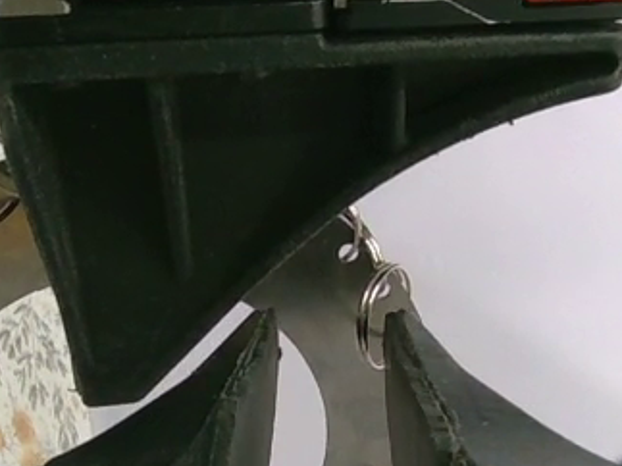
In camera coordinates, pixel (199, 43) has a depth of 10.8 centimetres.
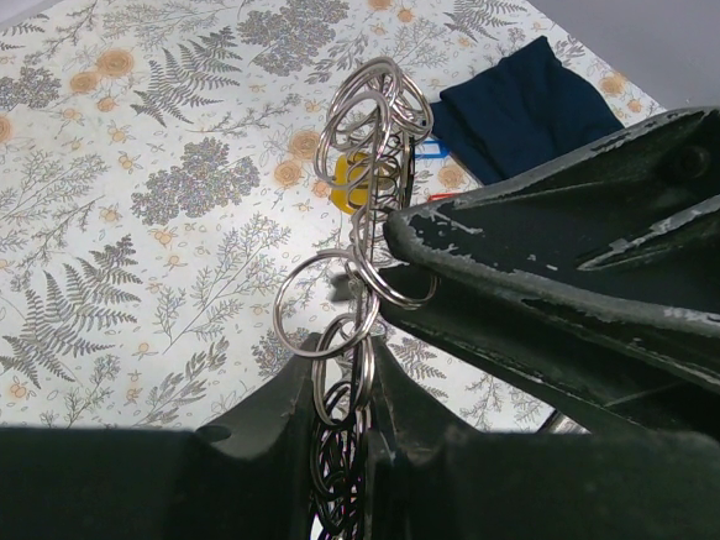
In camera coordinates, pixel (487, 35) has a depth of 61.5 centimetres.
